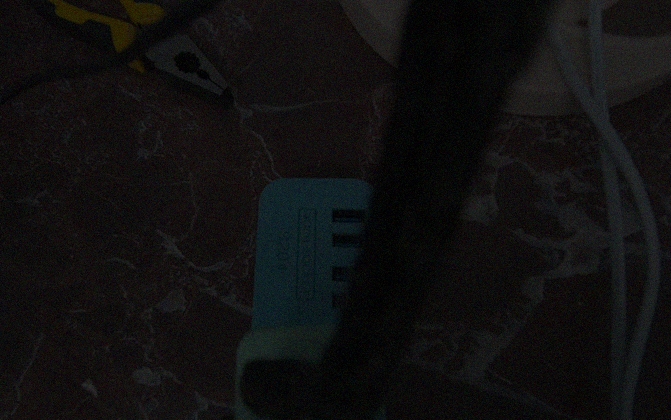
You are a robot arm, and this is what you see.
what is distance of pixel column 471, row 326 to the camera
About 17.2 cm

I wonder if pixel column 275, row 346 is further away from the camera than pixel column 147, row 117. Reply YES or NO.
NO

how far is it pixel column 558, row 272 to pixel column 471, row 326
About 4.6 cm

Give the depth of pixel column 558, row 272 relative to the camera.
About 18.1 cm

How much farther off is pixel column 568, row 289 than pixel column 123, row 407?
About 2.5 cm

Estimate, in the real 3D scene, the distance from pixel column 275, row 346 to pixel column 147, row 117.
About 16.6 cm

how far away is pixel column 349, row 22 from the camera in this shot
About 21.8 cm

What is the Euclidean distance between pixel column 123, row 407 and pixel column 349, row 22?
About 21.4 cm

